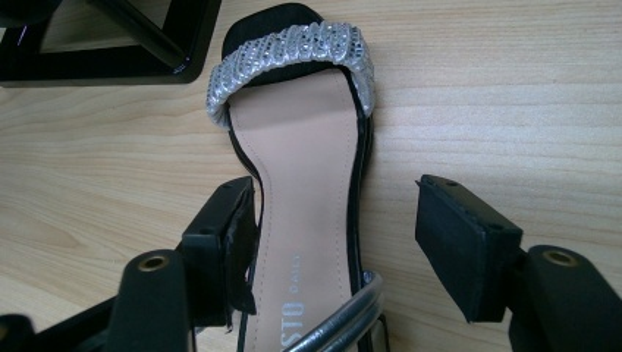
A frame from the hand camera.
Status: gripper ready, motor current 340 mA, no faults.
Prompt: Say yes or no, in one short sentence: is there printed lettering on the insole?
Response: Yes, there is printed lettering on the insole.

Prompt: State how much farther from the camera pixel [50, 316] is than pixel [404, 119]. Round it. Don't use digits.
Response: Six centimetres.

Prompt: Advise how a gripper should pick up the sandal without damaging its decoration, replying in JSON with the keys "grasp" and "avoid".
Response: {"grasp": "hold the sandal gently by both side edges near the middle", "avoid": "squeezing or scraping the sparkly toe strap"}

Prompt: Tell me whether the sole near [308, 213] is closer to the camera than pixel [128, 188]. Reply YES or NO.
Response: YES.

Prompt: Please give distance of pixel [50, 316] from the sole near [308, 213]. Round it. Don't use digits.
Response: Twenty-two centimetres.

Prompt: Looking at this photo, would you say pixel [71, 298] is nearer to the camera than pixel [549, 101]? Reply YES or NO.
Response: NO.

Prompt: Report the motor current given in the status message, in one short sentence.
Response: The motor current is 340 mA.

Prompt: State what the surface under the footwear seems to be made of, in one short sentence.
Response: It seems to be made of wood or a wood-effect laminate.

